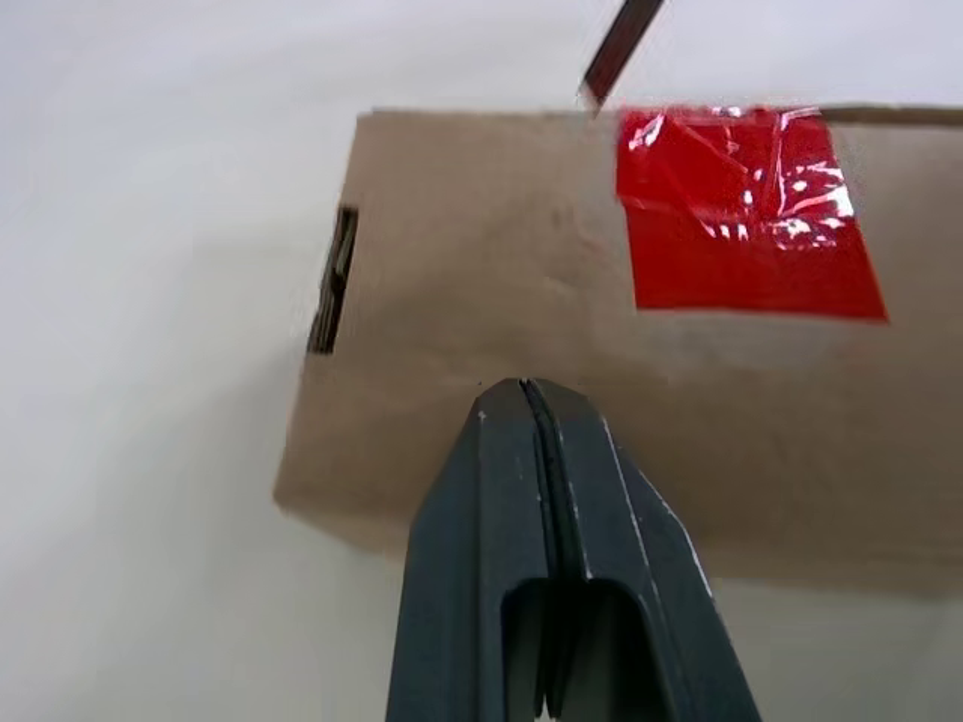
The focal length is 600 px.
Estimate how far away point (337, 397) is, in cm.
10.1
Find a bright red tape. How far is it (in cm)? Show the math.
Position in the image: (733, 194)
Edges: (626, 214), (853, 214)
Size in pixels = 853 − 626 = 227 px
Physical size ≈ 4.2 cm
Depth = focal length × physical size ÷ size in pixels = 600 × 4.2 ÷ 227 = 11.1 cm
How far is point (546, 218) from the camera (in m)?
0.113
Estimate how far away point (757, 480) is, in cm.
8.8
